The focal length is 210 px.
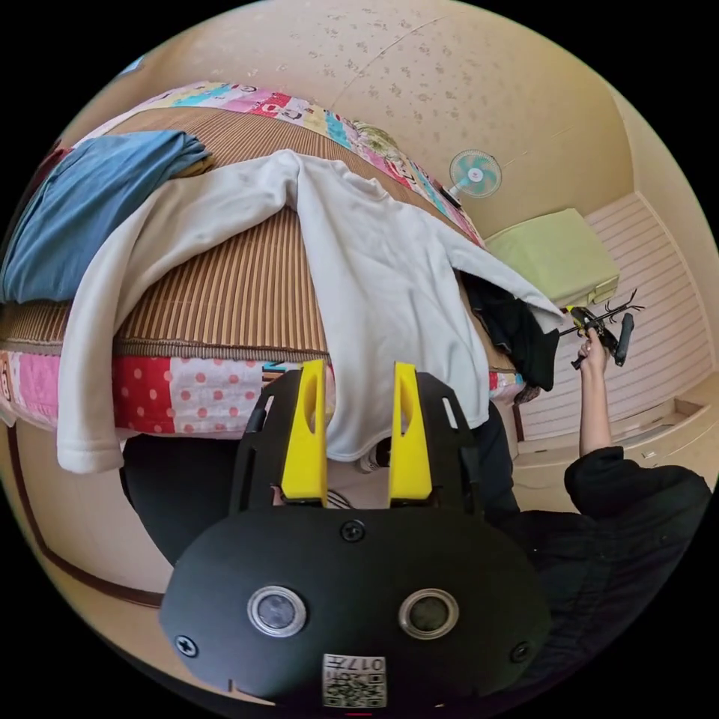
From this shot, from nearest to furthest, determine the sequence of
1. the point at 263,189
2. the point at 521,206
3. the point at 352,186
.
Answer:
the point at 263,189
the point at 352,186
the point at 521,206

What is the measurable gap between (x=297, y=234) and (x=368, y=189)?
23.0cm

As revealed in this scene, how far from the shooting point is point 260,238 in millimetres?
211

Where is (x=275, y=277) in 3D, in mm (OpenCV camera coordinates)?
(-94, -97, 209)

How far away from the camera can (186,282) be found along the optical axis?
15.0 centimetres

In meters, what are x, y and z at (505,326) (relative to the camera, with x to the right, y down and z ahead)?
(0.427, -0.116, 0.534)

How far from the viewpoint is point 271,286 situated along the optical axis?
202 mm

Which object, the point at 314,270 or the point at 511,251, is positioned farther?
the point at 511,251

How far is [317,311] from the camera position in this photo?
0.227 m

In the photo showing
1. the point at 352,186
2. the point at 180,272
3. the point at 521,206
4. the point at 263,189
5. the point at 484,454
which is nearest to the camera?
the point at 180,272

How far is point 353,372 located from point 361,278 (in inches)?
5.29

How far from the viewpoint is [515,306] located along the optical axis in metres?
0.528

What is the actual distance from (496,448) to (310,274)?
20.31 inches

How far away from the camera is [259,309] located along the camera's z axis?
0.188m

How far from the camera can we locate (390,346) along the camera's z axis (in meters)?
0.259

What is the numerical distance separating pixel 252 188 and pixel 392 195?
0.505 meters

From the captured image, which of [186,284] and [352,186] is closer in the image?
[186,284]

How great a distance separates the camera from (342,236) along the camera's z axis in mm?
273

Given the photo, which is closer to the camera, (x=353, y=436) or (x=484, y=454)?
(x=353, y=436)

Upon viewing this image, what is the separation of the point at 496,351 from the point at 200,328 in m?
0.656

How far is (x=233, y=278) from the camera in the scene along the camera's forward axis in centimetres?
18.0

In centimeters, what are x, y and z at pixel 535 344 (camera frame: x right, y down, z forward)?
(61.8, -7.6, 60.2)
